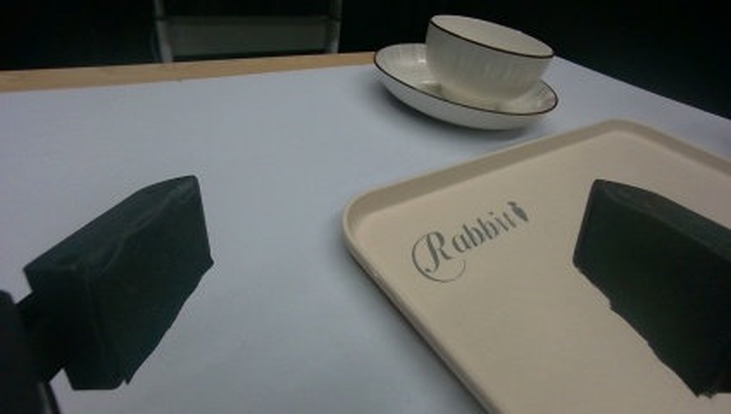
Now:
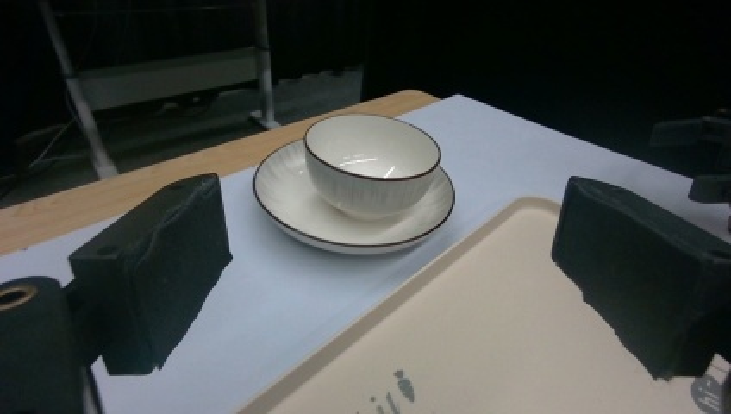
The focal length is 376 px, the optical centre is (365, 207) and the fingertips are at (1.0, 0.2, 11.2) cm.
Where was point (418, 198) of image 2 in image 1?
[528, 86]
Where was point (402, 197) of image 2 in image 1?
[518, 75]
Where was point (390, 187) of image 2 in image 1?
[510, 61]
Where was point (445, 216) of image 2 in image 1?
[550, 108]
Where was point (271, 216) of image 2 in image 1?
[391, 78]
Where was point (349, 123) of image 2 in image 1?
[466, 21]
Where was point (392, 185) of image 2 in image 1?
[512, 59]
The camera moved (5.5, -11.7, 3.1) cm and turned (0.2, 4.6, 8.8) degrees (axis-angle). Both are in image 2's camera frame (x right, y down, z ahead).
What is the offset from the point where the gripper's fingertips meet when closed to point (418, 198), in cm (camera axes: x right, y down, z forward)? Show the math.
Same point in image 1: (528, 86)
Lens distortion: small
Corrected for the turn = (528, 86) rotated by (-0.2, -4.6, -8.8) degrees = (474, 70)
Parallax in y = 70 - 198 = -128 px
Pixels from centre = 70 - 207 = -137 px
Depth = (focal length · move down - pixels from centre · move ahead) / parallax = (376 · (-11.7) - (-137) · 3.1) / (-128) = (-4399.2 - (-424.7)) / (-128) = -3974.5 / (-128) = 31.1 cm
Right of the camera = (x - centre x) · depth / focal length = (418 - 365) · 31.1 / 376 = 4.4 cm
Down from the camera = (y - centre y) · depth / focal length = (198 - 207) · 31.1 / 376 = -0.7 cm
Offset = (right, down, depth) - fingertips = (4.4, -0.7, 31.1) - (1.0, 0.2, 11.2) = (3.4, -0.9, 19.9) cm
Between the fingers? no
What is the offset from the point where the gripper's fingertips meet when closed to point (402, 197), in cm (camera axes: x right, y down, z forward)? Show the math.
Same point in image 1: (518, 75)
Lens distortion: small
Corrected for the turn = (518, 75) rotated by (-0.2, -4.6, -8.8) degrees = (463, 61)
Parallax in y = 61 - 197 = -136 px
Pixels from centre = 61 - 207 = -146 px
Depth = (focal length · move down - pixels from centre · move ahead) / parallax = (376 · (-11.7) - (-146) · 3.1) / (-136) = (-4399.2 - (-452.6)) / (-136) = -3946.6 / (-136) = 29.0 cm
Right of the camera = (x - centre x) · depth / focal length = (402 - 365) · 29.0 / 376 = 2.9 cm
Down from the camera = (y - centre y) · depth / focal length = (197 - 207) · 29.0 / 376 = -0.8 cm
Offset = (right, down, depth) - fingertips = (2.9, -0.8, 29.0) - (1.0, 0.2, 11.2) = (1.9, -1.0, 17.8) cm
Between the fingers? no
